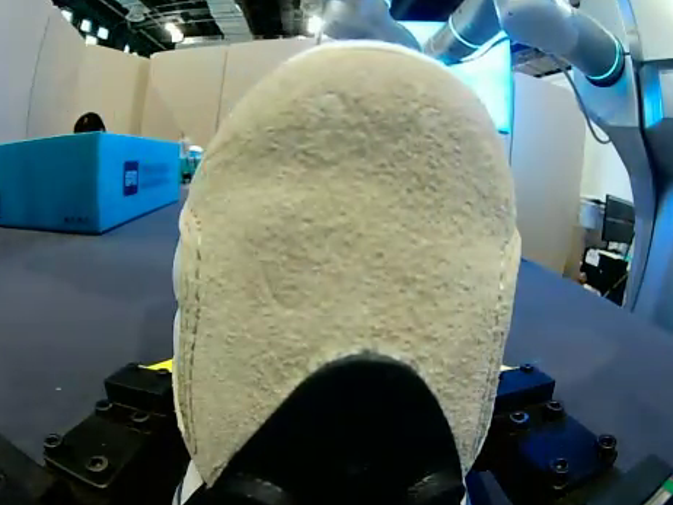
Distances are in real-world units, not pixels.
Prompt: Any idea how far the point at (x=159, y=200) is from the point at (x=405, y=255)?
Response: 62.8 cm

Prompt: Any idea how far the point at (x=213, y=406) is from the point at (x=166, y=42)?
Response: 661.0 cm

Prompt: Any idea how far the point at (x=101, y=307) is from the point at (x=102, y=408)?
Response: 15.8 cm

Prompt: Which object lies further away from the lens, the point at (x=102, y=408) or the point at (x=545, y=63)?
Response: the point at (x=545, y=63)

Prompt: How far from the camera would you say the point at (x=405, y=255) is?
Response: 5.1 cm

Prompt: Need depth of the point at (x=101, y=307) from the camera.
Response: 17.1 cm

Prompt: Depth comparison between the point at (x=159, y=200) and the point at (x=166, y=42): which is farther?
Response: the point at (x=166, y=42)

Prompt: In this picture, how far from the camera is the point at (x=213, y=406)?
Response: 4.7 cm

